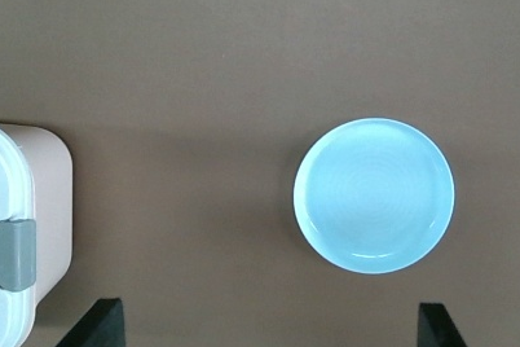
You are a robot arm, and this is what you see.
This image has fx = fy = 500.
Q1. The blue plate at (373, 187) less wide than 29 cm?
Options: Yes | No
A1. Yes

